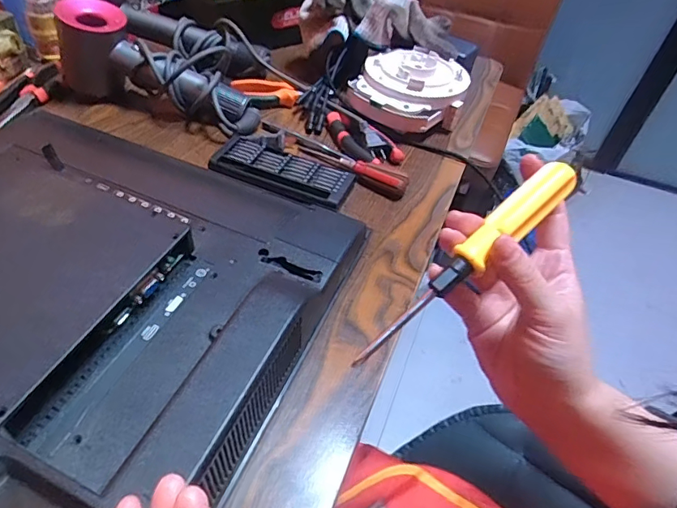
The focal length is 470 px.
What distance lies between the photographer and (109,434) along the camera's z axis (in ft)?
0.896

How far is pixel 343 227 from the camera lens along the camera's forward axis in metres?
0.433

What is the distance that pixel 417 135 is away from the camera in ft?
1.993

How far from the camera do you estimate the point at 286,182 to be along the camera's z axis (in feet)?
1.674

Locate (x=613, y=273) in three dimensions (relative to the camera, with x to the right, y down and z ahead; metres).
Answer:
(0.973, 0.071, 1.726)

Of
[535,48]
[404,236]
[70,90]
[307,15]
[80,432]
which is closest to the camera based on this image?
[80,432]

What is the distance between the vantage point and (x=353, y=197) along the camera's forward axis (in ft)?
1.736

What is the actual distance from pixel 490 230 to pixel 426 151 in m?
0.365

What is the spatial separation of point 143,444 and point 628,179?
6.371 ft

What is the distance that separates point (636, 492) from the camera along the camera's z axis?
304 mm

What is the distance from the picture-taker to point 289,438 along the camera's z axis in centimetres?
33.3

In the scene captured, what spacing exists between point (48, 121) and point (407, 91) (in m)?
0.423

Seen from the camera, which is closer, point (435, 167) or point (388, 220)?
point (388, 220)

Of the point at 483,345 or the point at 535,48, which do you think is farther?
the point at 535,48

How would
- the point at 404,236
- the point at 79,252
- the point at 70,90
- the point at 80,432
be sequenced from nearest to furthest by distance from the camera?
the point at 80,432
the point at 79,252
the point at 404,236
the point at 70,90

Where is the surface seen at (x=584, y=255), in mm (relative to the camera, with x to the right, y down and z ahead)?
(886, 4, 1754)

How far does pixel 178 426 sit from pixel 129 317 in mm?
108

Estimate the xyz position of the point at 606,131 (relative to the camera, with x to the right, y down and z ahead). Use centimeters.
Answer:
(92.3, -42.5, 168.0)

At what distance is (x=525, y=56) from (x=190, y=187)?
1332 millimetres

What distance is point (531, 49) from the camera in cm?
141.9

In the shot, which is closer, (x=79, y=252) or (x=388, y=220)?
(x=79, y=252)

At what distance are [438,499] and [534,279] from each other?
356mm

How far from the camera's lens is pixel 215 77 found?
1.803 feet
